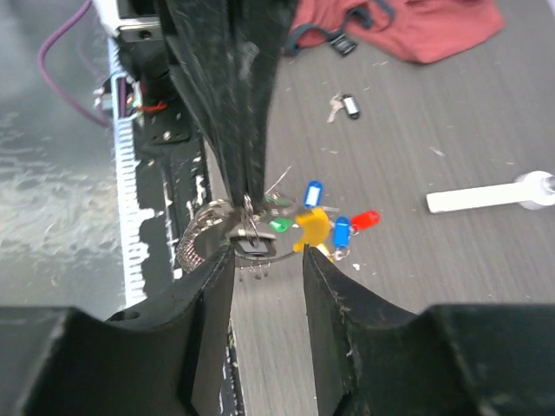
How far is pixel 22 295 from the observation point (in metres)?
0.458

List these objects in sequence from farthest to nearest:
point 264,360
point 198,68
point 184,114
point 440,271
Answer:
point 184,114
point 440,271
point 264,360
point 198,68

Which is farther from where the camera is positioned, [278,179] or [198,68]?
[278,179]

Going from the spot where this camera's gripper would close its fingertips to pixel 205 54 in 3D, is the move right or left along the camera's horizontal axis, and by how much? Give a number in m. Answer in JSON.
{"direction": "left", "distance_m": 0.020}

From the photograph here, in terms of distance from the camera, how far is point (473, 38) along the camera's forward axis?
61.6 cm

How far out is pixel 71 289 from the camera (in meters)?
0.464

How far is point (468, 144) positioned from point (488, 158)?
0.039 meters

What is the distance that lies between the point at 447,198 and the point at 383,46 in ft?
0.980

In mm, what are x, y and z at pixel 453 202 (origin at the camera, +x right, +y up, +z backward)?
(270, 14, -507)

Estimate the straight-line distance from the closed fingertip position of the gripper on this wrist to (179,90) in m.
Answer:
0.089

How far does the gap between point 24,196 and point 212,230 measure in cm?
46.5

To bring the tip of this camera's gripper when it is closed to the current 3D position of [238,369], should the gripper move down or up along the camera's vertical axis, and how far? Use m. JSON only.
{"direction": "down", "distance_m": 0.191}

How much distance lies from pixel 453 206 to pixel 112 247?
0.502m

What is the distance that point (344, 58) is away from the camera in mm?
598

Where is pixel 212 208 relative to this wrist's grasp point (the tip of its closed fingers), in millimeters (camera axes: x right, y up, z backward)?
(-29, 20, -27)

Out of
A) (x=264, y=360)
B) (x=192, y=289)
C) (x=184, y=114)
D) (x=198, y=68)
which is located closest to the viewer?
(x=192, y=289)

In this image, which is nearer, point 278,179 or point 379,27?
point 278,179

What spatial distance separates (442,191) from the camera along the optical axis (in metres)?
0.536

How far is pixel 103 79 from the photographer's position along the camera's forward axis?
0.560 metres

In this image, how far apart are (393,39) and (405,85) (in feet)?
0.287

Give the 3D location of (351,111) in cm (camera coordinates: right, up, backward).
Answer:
(13.1, 16.7, -56.5)

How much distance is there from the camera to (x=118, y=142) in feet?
1.735

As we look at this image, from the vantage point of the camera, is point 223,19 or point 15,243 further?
point 15,243

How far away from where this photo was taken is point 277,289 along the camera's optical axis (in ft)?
1.576

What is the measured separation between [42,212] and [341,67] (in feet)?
1.745

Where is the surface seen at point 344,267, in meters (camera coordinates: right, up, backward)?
(0.104, -0.080, -0.494)

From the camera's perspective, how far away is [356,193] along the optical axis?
0.527m
